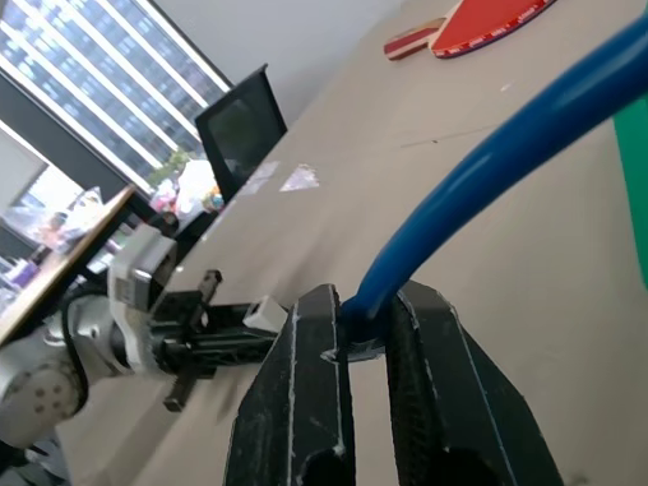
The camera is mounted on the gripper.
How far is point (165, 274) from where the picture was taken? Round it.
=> about 13 inches
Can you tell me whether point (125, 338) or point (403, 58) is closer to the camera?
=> point (125, 338)
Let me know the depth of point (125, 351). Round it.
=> about 14 inches
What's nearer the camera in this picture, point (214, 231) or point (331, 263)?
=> point (331, 263)
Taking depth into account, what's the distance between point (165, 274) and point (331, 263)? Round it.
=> about 5 inches
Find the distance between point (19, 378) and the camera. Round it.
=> about 13 inches
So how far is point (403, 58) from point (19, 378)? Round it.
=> about 20 inches
